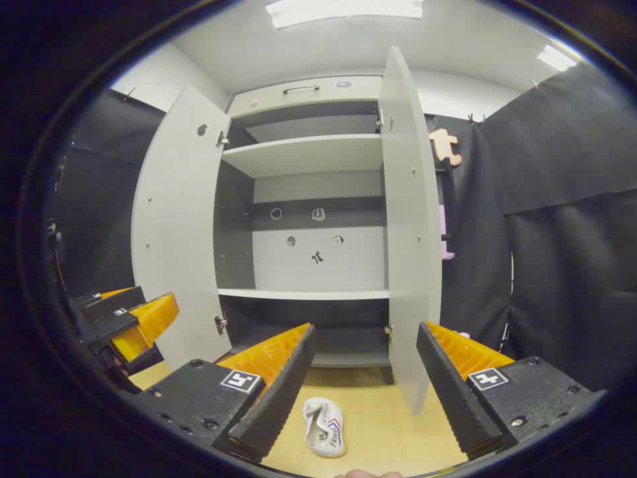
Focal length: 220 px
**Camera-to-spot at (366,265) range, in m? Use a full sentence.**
The spot at (366,265) is at a depth of 0.720 m.

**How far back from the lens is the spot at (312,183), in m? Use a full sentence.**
Seen from the camera, the spot at (312,183) lies at a depth of 0.779 m.

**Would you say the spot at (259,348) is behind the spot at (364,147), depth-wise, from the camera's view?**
no

